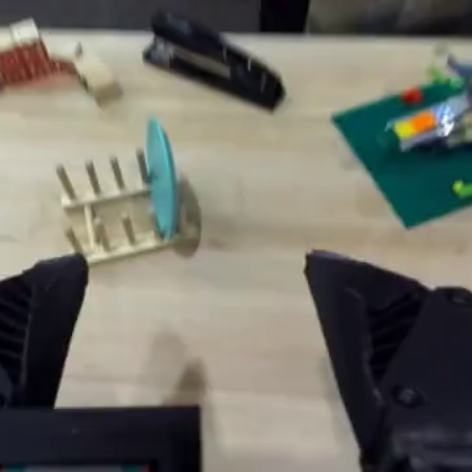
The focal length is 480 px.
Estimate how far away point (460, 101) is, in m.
0.46
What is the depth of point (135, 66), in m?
0.61
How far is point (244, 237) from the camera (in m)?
0.48
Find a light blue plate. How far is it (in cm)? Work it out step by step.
Location: (159, 152)
Endpoints: (155, 119), (169, 237)
Size in the image = sqrt((169 - 155)^2 + (237 - 119)^2) = 119 px
Real size ≈ 10.3 cm
Distance from the camera = focal length * real size / size in the image = 480 * 10.3 / 119 = 41.5 cm
